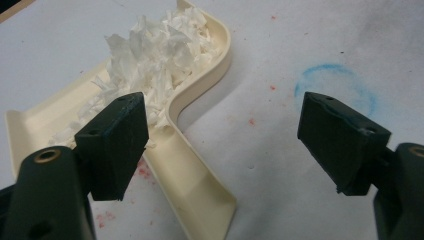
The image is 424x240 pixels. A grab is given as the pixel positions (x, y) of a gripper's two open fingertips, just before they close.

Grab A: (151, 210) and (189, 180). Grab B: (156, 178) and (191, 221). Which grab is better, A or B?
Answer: A

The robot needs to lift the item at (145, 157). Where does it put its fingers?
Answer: [[148, 198], [181, 171]]

